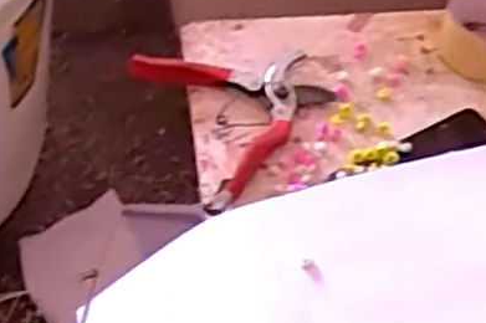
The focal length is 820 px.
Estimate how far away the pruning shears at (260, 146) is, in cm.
70.6
